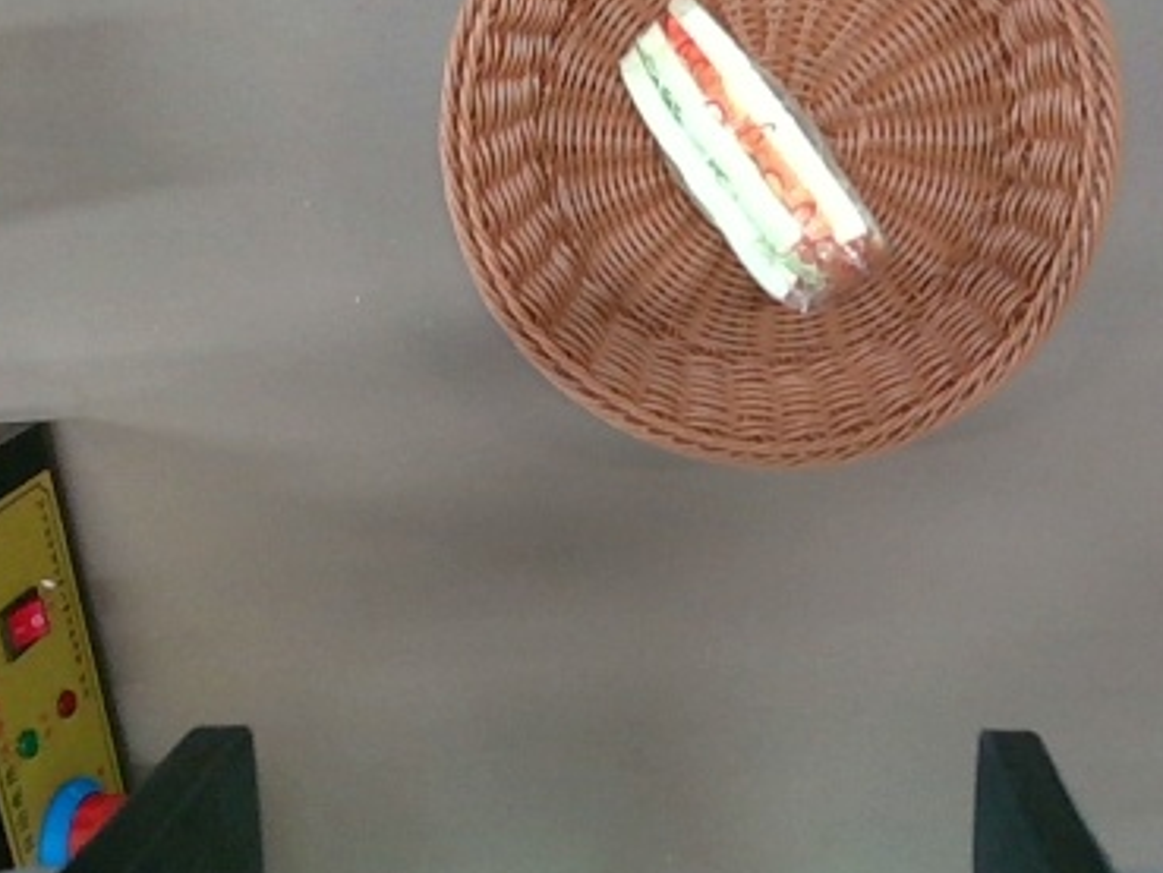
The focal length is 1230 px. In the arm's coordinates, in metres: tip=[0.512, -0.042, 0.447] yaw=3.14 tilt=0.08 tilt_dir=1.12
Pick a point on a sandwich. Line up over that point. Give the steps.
Sandwich: at (748, 152)
Where the gripper would land: (717, 254)
Offset right in the picture ≈ 0.016 m
Offset up in the picture ≈ 0.053 m
Picture right, in the arm's axes = (cos(yaw), sin(yaw)) = (cos(3.14), sin(3.14)) = (-1.000, 0.002)
Picture up, in the arm's axes = (-sin(yaw), cos(yaw)) = (-0.002, -1.000)
Move = offset right × picture right + offset up × picture up = 0.016 × (-1.000, 0.002) + 0.053 × (-0.002, -1.000) = (-0.016, -0.053) m
Goal = tip + move = (0.512, -0.042) + (-0.016, -0.053) = (0.496, -0.095) m
Distance to move = √((-0.016)² + (-0.053)²) = 0.055 m
Already lined up (within 0.02 m)? 0.055 ≥ 0.02, so no
